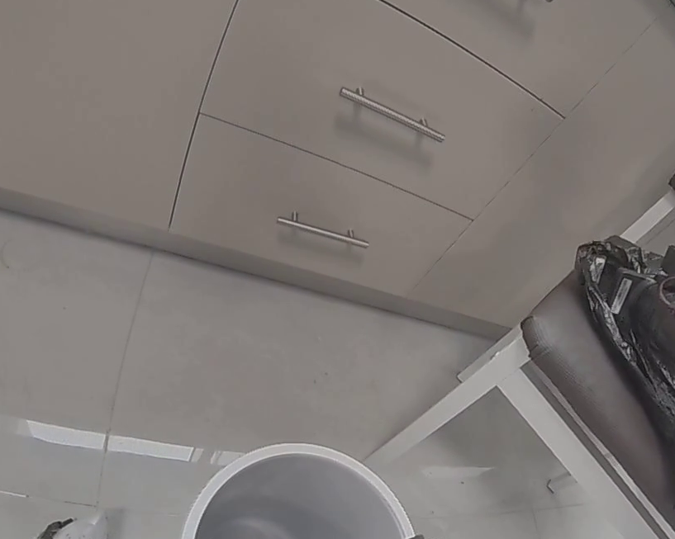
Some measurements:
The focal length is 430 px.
<question>Is the spot at pixel <651, 0> more in the foreground than the spot at pixel <123, 170>? (yes/no)</question>
<answer>yes</answer>
<question>Is the spot at pixel <225, 166> more in the foreground than the spot at pixel <544, 352>? (yes/no)</question>
<answer>no</answer>
<question>Is the spot at pixel <84, 527> more in the foreground than the spot at pixel <364, 168>? (yes/no)</question>
<answer>yes</answer>
